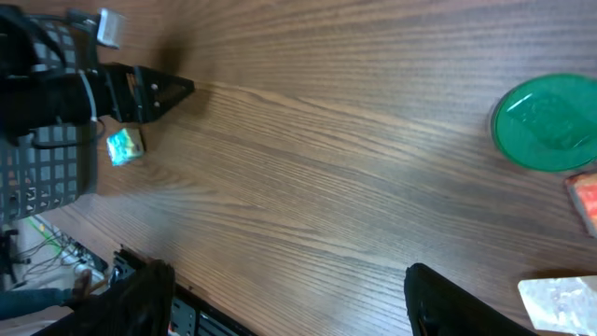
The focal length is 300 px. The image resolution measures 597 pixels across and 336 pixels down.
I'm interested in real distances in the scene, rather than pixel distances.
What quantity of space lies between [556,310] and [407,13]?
0.998ft

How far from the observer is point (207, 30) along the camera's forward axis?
0.449 m

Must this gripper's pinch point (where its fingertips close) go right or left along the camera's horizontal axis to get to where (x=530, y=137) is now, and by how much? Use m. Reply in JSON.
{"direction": "right", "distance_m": 0.161}

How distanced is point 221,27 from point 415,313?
17.60 inches

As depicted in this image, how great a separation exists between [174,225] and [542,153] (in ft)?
1.716

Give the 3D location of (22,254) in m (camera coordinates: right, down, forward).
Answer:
(-2.908, 0.934, 3.193)

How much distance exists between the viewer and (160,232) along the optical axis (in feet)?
1.853

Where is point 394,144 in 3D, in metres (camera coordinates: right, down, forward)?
(0.109, -0.025, 0.334)

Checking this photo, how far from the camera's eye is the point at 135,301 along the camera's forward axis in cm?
7.4

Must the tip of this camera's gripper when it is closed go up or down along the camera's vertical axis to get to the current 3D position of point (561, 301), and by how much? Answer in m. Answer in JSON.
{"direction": "down", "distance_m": 0.077}

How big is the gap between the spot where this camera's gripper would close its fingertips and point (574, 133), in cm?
21.4

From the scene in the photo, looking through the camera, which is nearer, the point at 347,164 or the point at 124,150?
the point at 347,164

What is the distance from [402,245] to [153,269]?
310mm

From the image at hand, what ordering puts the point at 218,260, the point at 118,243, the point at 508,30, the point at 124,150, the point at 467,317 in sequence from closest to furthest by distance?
the point at 467,317 < the point at 508,30 < the point at 218,260 < the point at 124,150 < the point at 118,243

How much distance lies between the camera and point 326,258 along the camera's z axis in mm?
393

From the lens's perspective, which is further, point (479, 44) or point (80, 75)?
point (80, 75)

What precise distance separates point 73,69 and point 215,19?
329mm

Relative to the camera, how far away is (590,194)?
0.782ft

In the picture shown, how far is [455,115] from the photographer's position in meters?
0.301

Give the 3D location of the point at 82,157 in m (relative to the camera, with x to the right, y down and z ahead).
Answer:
(-0.438, -0.019, 0.616)

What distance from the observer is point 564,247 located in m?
0.270

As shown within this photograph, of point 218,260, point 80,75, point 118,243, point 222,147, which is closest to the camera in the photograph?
point 80,75

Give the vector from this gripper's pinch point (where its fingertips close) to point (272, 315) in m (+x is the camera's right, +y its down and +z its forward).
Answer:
(-0.034, 0.188, 0.355)

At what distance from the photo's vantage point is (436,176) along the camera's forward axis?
31.6 centimetres

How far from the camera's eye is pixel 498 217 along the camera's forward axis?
0.292m

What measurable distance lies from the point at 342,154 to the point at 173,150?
309 millimetres
